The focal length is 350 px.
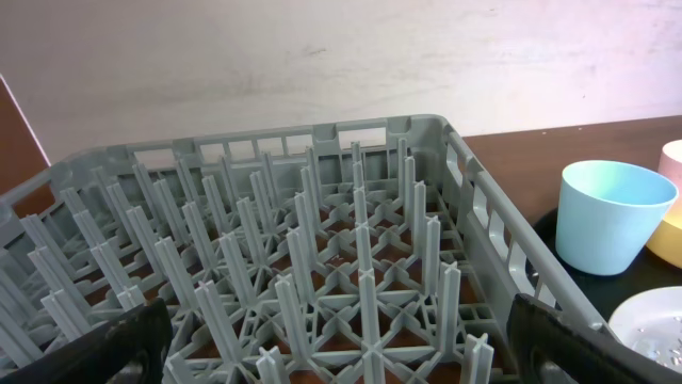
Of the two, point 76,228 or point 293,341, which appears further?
point 76,228

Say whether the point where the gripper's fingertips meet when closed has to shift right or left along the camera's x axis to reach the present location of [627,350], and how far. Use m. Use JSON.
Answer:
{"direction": "right", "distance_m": 0.054}

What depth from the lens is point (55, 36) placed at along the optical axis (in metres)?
0.54

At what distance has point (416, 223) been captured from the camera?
34.4 centimetres

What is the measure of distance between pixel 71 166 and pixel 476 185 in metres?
0.49

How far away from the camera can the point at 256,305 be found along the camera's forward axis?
0.30 meters

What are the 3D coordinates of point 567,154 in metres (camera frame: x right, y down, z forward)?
(0.344, -0.059, 0.522)

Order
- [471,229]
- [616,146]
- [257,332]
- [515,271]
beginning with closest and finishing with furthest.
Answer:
1. [515,271]
2. [257,332]
3. [471,229]
4. [616,146]

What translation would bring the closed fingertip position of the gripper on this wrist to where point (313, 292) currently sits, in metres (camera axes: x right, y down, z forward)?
(-0.023, 0.054, 0.209)

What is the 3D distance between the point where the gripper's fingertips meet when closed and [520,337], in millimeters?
48

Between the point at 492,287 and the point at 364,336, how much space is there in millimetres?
107

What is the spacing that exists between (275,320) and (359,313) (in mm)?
70

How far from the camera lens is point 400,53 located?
555 mm

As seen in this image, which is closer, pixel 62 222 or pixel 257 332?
pixel 257 332

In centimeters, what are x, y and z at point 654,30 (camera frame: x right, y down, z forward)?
(48.5, -25.2, 53.2)

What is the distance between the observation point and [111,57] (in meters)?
0.56

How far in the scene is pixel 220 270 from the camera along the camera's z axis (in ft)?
1.18

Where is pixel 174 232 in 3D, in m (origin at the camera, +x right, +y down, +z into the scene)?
(-0.203, 0.047, 0.419)

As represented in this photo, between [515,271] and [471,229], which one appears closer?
[515,271]

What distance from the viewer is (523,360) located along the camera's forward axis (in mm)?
88

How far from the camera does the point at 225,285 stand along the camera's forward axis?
32.9 cm

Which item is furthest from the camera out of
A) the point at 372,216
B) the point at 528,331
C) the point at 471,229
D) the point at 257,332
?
the point at 372,216

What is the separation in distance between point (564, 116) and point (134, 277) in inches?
27.23

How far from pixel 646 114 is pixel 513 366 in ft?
1.99

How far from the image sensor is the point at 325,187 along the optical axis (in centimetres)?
47.9

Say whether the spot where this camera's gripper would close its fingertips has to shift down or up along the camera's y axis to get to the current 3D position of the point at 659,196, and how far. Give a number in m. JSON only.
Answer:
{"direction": "up", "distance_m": 0.030}

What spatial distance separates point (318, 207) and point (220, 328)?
21.1 centimetres
